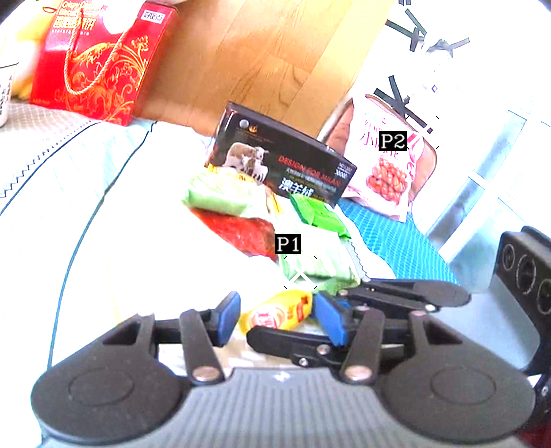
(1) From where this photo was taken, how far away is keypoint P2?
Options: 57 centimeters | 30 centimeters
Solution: 57 centimeters
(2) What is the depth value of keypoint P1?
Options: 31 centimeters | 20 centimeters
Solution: 20 centimeters
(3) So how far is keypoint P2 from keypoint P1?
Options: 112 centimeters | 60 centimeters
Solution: 60 centimeters
